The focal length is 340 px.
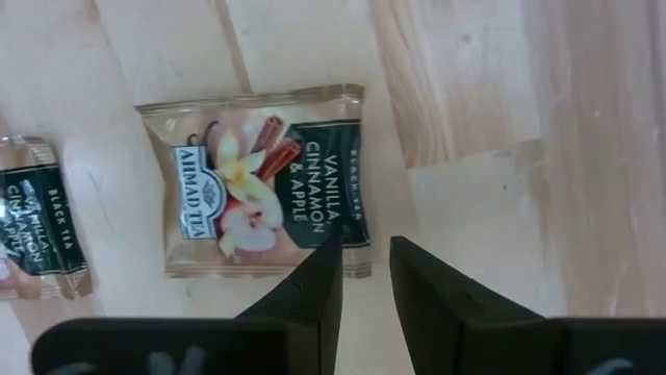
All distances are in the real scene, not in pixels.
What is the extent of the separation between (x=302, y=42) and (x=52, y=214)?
0.115 m

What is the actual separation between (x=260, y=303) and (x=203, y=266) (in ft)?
0.231

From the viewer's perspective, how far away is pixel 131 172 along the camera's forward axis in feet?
0.407

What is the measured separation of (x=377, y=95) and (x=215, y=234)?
0.073m

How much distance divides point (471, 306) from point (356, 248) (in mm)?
58

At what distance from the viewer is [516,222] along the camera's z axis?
113mm

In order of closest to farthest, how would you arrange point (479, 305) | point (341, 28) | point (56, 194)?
point (479, 305) → point (341, 28) → point (56, 194)

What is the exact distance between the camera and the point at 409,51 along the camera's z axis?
0.345 ft

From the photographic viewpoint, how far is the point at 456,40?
10.3cm

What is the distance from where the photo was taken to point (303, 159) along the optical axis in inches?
4.37

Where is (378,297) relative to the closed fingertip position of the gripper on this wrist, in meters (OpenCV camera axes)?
(0.005, 0.021, 0.015)

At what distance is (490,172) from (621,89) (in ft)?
0.145

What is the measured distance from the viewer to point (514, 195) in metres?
0.111

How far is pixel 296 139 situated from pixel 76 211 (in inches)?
3.68

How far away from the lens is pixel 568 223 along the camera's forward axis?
4.38 inches

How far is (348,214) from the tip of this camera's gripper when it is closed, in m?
0.013

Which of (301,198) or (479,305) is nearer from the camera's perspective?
(479,305)

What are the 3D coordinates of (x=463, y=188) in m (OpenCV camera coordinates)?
(0.043, -0.001, 0.113)

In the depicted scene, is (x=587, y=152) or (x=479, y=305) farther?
(x=587, y=152)

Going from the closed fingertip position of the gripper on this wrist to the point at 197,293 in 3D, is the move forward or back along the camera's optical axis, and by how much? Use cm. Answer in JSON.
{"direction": "forward", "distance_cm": 2.3}

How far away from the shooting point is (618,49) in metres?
0.099

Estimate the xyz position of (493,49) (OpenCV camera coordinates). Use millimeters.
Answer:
(48, -43, 103)

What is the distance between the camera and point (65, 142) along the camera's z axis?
0.125m

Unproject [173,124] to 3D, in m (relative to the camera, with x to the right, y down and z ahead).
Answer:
(-0.056, -0.023, 0.117)

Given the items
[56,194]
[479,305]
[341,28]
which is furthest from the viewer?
[56,194]

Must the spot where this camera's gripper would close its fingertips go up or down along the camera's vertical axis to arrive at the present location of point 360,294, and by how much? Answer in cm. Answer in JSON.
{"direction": "down", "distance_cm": 2.0}

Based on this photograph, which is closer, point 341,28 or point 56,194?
point 341,28
